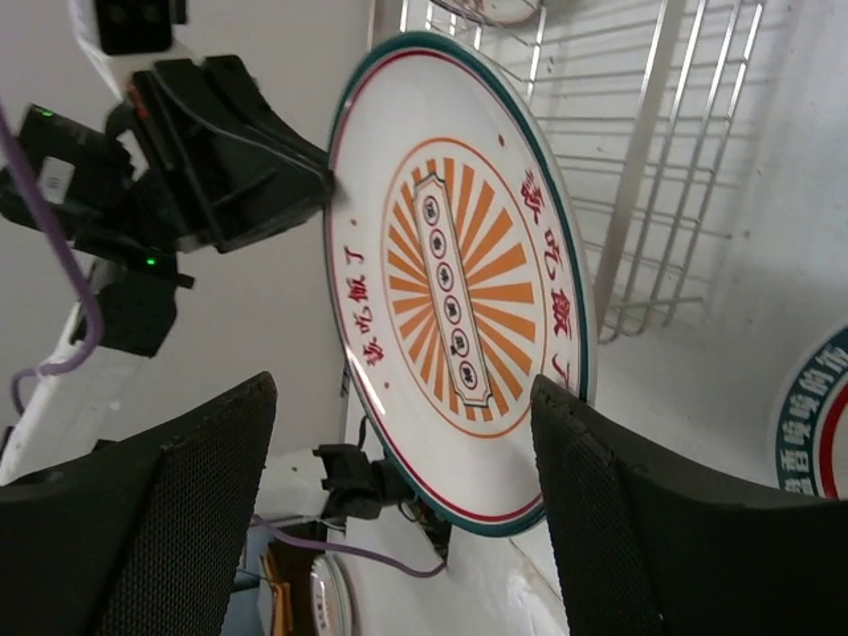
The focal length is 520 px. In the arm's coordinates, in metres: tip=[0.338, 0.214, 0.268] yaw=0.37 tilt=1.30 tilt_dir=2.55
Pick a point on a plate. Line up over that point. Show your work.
Plate: at (457, 272)
Spot straight below the gripper: (502, 380)
Gap right in the image ≈ -0.016 m
Gap up in the image ≈ 0.035 m
Image right, in the arm's axes = (cos(yaw), sin(yaw)) = (cos(0.37), sin(0.37)) = (0.932, 0.362)
Image up, in the arm's axes = (-sin(yaw), cos(yaw)) = (-0.362, 0.932)
Move = gap right × image right + gap up × image up = -0.016 × (0.932, 0.362) + 0.035 × (-0.362, 0.932) = (-0.028, 0.027) m
Target = tip + move = (0.338, 0.214) + (-0.028, 0.027) = (0.310, 0.241) m
Distance to move = √((-0.028)² + 0.027²) = 0.039 m
Lined up to begin with (within 0.02 m)? 0.039 ≥ 0.02, so no
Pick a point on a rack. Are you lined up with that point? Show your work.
Rack: at (660, 208)
Spot straight below the gripper: (502, 380)
Gap right in the image ≈ -0.113 m (measured parallel to the ground, though from here the point appears right of the landing spot)
Gap up in the image ≈ 0.106 m
Image right, in the arm's axes = (cos(yaw), sin(yaw)) = (cos(0.37), sin(0.37)) = (0.932, 0.362)
Image up, in the arm's axes = (-sin(yaw), cos(yaw)) = (-0.362, 0.932)
Move = gap right × image right + gap up × image up = -0.113 × (0.932, 0.362) + 0.106 × (-0.362, 0.932) = (-0.144, 0.058) m
Target = tip + move = (0.338, 0.214) + (-0.144, 0.058) = (0.194, 0.272) m
Distance to move = √((-0.144)² + 0.058²) = 0.155 m
Lined up (within 0.02 m)? 0.155 ≥ 0.02, so no
